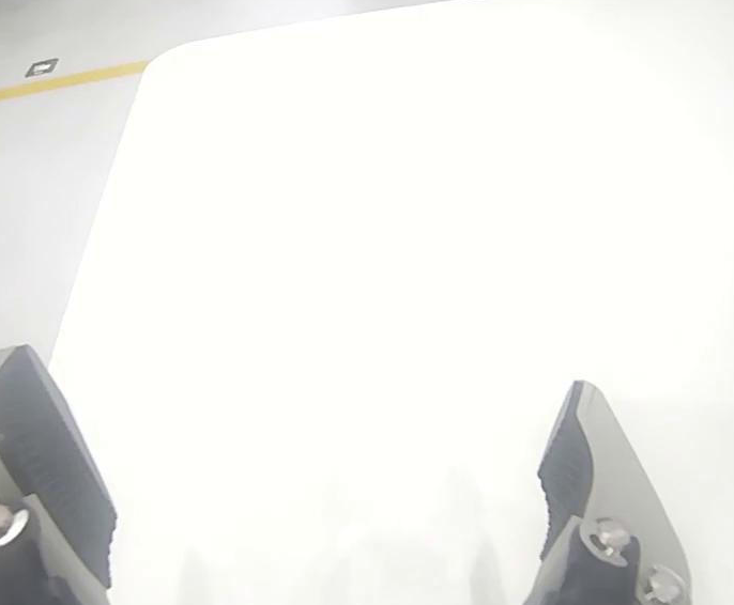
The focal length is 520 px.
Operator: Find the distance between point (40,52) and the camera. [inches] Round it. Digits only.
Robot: 88
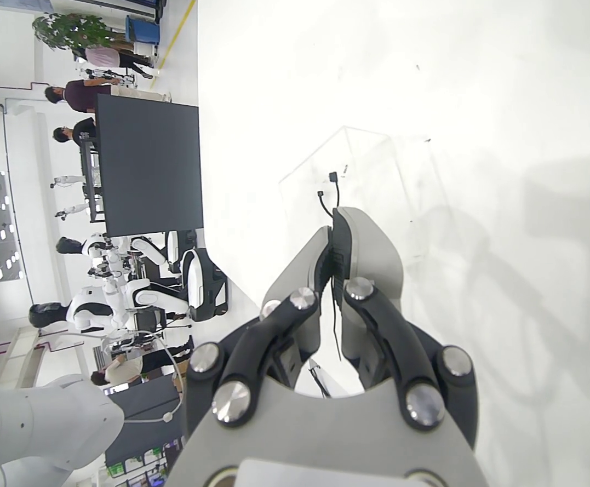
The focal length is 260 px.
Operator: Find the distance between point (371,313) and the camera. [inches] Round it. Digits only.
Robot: 3
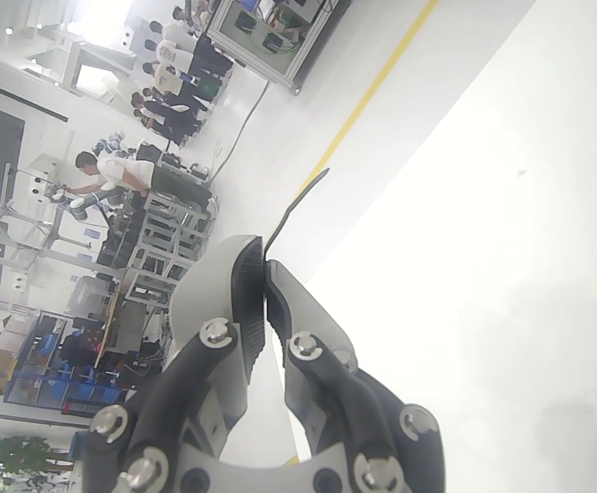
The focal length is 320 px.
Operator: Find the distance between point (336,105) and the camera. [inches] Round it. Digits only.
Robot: 92
